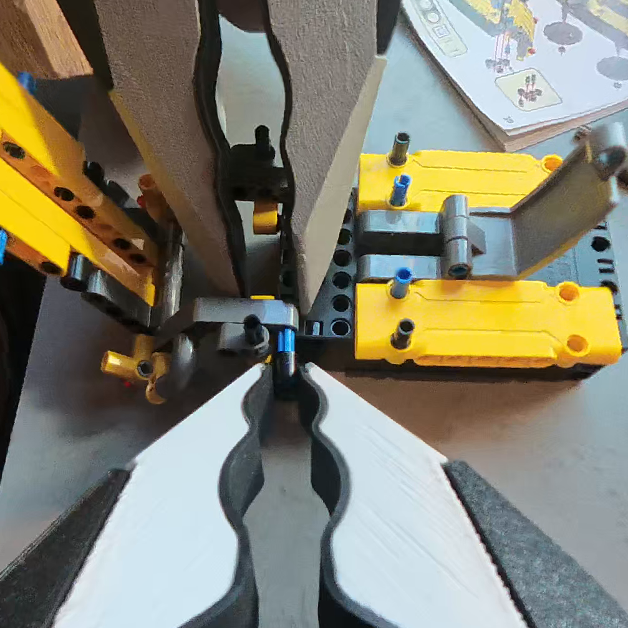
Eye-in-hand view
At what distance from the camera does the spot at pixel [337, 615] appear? 6.3 centimetres
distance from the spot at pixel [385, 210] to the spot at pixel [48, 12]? 100.8 centimetres
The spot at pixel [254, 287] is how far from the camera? 17.1 centimetres
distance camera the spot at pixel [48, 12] 93.6 centimetres
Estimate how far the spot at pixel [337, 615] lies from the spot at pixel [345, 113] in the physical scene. 11.1 centimetres
